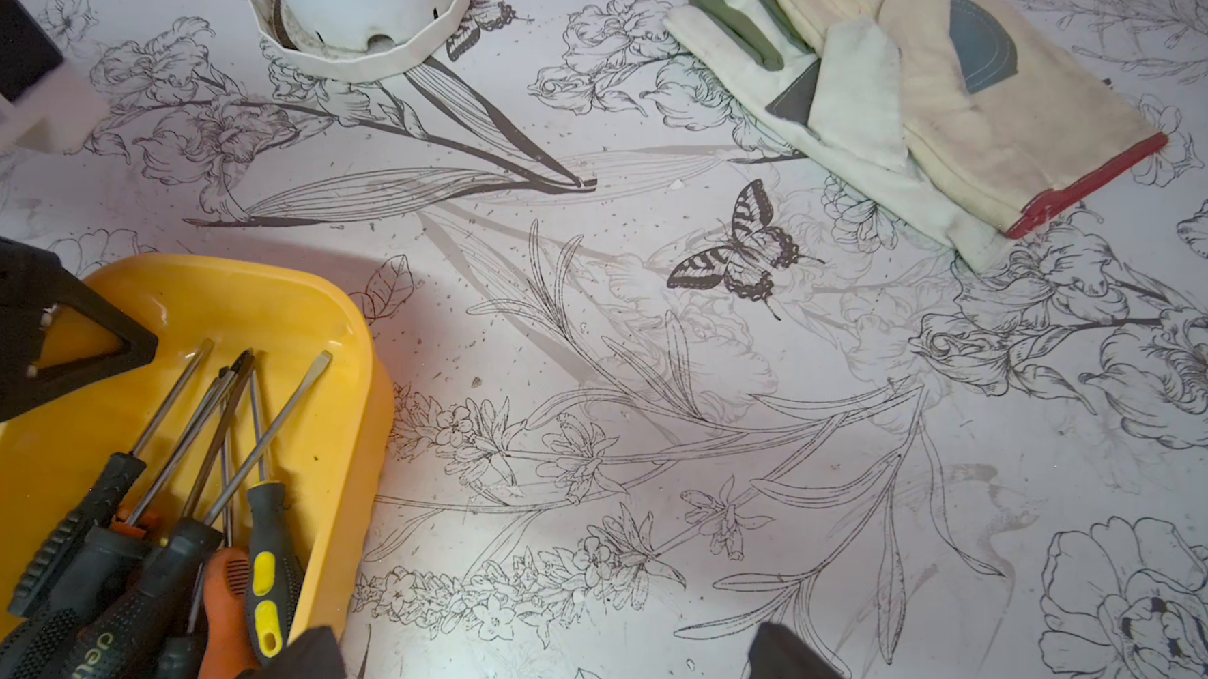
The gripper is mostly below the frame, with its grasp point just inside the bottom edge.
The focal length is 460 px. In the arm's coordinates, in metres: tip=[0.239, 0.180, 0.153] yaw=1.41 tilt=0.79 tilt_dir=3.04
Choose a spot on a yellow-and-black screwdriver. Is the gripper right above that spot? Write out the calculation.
Yellow-and-black screwdriver: at (119, 643)
Going straight down, the gripper lands at: (562, 598)
Offset right in the picture ≈ -0.186 m
Offset up in the picture ≈ -0.016 m
Picture right, in the arm's axes = (cos(yaw), sin(yaw)) = (cos(1.41), sin(1.41)) = (0.160, 0.987)
Picture up, in the arm's axes = (-sin(yaw), cos(yaw)) = (-0.987, 0.160)
Move = offset right × picture right + offset up × picture up = -0.186 × (0.160, 0.987) + (-0.016) × (-0.987, 0.160) = (-0.014, -0.186) m
Goal = tip + move = (0.239, 0.180) + (-0.014, -0.186) = (0.225, -0.006) m
Length of the move = √((-0.014)² + (-0.186)²) = 0.187 m
Lined up (within 0.02 m)? 0.187 ≥ 0.02, so no
